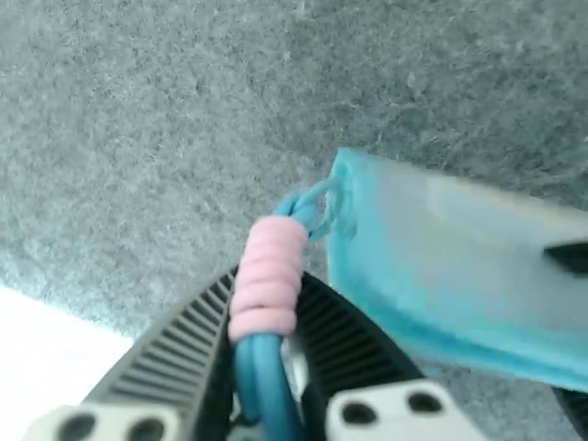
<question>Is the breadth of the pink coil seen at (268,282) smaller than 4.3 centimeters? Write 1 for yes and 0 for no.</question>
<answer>1</answer>
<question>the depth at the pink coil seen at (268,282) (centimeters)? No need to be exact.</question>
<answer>10</answer>
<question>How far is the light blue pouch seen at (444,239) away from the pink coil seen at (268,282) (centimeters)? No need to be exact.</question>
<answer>12</answer>
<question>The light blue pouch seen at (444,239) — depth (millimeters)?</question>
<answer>200</answer>
